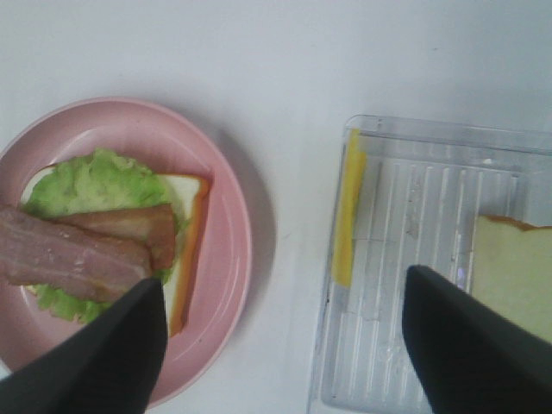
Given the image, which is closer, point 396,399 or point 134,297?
point 134,297

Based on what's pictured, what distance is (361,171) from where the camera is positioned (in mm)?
295

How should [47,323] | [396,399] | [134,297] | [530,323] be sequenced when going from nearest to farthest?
[134,297] → [530,323] → [396,399] → [47,323]

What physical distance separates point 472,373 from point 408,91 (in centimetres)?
24.9

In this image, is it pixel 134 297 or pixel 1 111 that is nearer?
pixel 134 297

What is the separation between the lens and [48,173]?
308 millimetres

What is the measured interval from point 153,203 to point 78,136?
8.5 cm

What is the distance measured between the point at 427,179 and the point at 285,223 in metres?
0.102

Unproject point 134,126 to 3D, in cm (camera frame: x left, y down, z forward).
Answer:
(10.4, -4.8, 31.7)

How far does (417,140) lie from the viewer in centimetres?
25.7

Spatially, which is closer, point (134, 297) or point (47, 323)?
point (134, 297)

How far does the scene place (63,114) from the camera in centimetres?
30.4

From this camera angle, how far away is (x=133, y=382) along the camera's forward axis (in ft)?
0.316

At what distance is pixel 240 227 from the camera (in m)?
0.293

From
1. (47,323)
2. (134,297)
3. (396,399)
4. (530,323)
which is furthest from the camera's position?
(47,323)

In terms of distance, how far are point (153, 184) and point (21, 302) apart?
5.49 inches

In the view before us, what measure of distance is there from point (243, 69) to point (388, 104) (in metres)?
0.108

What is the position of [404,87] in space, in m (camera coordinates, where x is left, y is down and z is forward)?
(-0.090, -0.073, 0.303)

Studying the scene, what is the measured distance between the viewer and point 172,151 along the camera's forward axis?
313mm

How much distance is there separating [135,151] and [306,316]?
0.566ft

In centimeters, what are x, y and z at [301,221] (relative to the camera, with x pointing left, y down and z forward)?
(-1.8, 2.1, 30.7)

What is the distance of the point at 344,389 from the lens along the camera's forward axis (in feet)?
0.974

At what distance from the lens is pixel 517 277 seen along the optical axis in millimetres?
243
